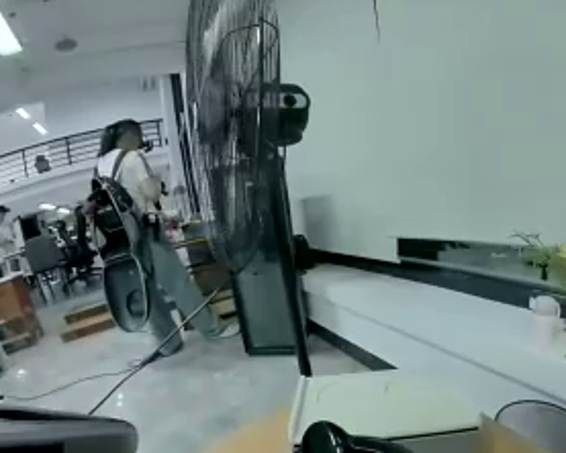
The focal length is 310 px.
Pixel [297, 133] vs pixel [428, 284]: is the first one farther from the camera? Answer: No
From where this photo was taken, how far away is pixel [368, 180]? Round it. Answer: About 1.5 m
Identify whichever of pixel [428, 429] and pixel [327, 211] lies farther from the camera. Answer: Pixel [327, 211]
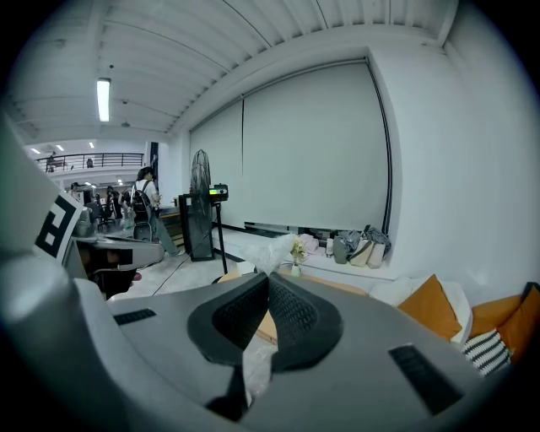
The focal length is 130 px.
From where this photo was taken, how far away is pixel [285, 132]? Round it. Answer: About 1.4 m
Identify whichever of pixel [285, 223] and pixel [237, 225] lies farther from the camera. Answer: Pixel [237, 225]
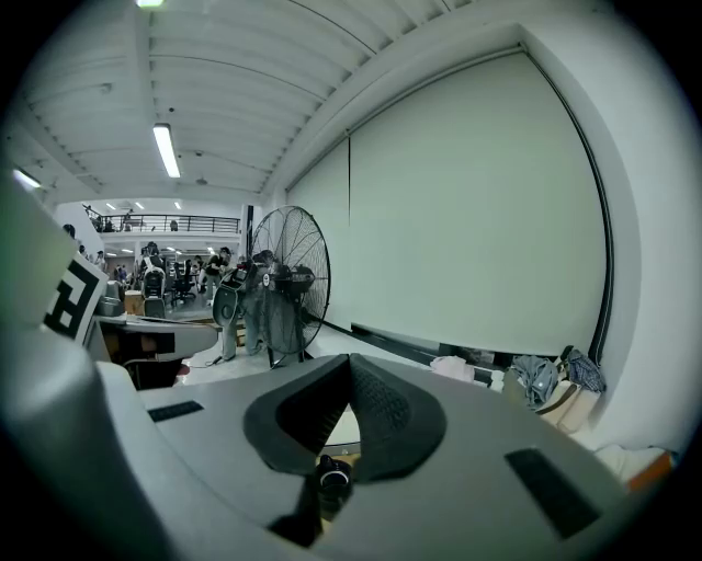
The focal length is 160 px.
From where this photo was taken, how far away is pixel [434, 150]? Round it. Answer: About 0.9 m
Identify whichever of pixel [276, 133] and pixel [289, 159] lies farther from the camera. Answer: Pixel [289, 159]
